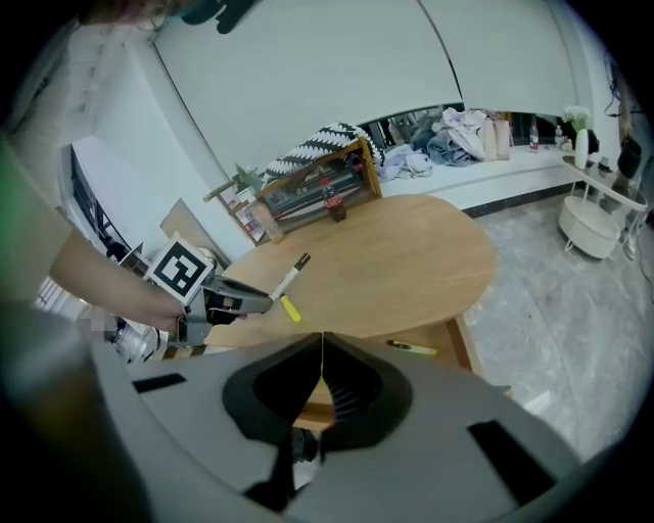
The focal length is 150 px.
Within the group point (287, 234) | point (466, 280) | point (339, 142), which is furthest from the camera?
point (287, 234)

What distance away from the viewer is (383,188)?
0.85 meters

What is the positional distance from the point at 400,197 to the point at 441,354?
0.51m

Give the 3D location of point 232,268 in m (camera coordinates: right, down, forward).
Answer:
(-0.462, 0.038, 0.719)

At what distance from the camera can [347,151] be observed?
0.47 m

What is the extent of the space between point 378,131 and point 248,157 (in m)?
0.92

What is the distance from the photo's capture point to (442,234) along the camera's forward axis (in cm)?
30.6

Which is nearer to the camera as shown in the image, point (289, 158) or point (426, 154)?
point (289, 158)

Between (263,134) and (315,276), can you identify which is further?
(263,134)

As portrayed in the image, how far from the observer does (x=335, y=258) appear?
41.6cm

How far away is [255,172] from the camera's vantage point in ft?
2.21

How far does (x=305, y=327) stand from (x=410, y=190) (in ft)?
2.98

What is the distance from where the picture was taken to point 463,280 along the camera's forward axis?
0.21 metres

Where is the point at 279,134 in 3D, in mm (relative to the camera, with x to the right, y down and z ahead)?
(-283, -805, 806)

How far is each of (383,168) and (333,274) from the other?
84.8 cm

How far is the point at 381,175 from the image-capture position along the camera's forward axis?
84.6 cm

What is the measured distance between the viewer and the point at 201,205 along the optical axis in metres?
0.99

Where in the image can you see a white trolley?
(598, 220)
